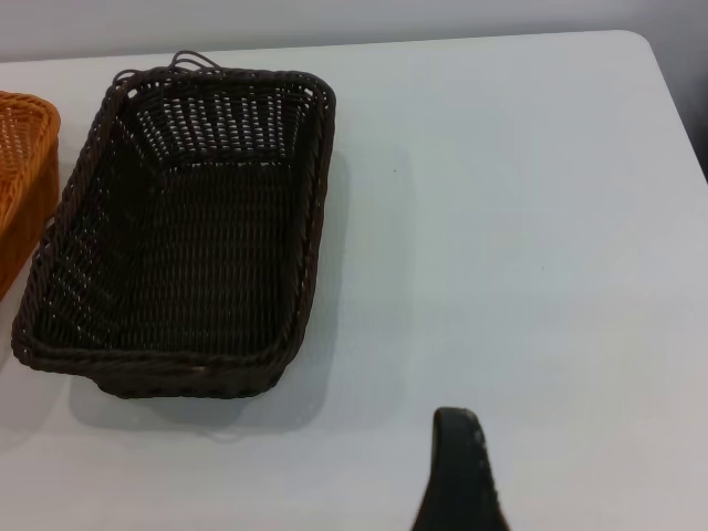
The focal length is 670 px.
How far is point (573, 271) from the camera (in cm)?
56.5
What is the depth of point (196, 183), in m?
0.644
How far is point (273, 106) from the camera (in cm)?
61.6
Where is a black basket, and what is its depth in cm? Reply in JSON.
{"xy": [183, 231], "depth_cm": 61.1}
